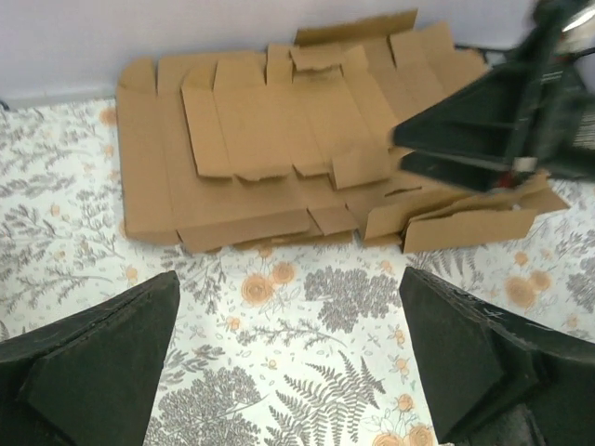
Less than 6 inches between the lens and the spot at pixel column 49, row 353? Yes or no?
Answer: yes
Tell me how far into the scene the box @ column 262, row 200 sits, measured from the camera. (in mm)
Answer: 563 millimetres
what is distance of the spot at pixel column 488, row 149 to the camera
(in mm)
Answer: 257 millimetres
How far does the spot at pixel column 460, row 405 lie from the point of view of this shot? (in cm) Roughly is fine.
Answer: 9 centimetres
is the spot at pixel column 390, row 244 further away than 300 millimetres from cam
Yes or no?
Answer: yes
